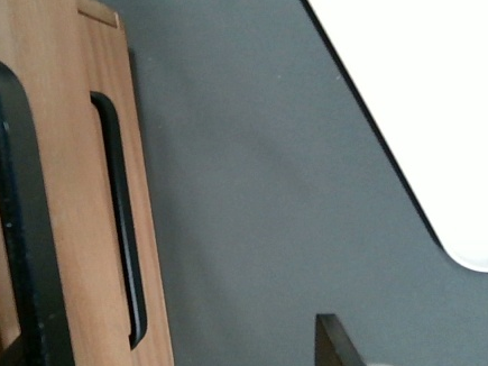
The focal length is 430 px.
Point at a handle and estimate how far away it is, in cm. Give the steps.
Pixel: (107, 110)
Endpoints: (102, 94), (141, 339)
Apparent span = sqrt((141 - 102)^2 + (339 - 94)^2) = 248 px
True span ≈ 15.4 cm
Distance = focal length * true span / apparent span = 430 * 15.4 / 248 = 26.7 cm
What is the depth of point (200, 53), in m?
0.372
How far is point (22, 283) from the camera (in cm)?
11.2
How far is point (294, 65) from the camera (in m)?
0.355
